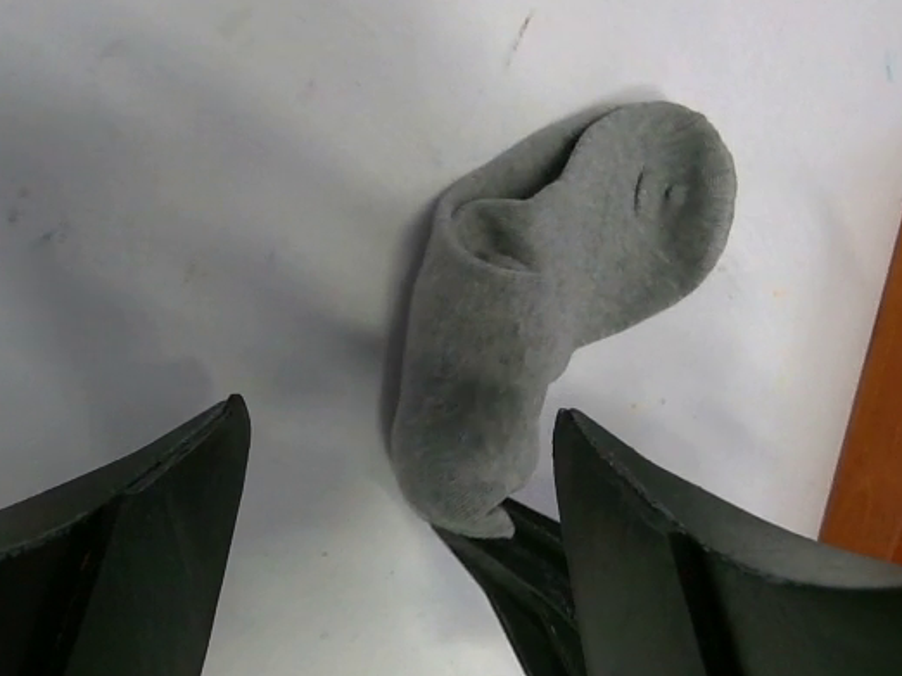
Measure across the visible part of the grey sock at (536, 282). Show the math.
Real size ≈ 14.5 cm
Opposite edges: (394, 470), (673, 104)
Size in pixels = √((673 − 394)² + (470 − 104)²) = 460 px
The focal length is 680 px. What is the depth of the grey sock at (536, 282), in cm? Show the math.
Depth = focal length × real size / size in pixels = 680 × 14.5 / 460 = 21.4 cm
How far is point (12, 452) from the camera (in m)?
0.15
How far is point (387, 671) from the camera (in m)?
0.27
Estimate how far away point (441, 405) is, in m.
0.19
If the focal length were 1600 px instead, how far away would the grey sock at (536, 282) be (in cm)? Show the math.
Depth = focal length × real size / size in pixels = 1600 × 14.5 / 460 = 50.4 cm
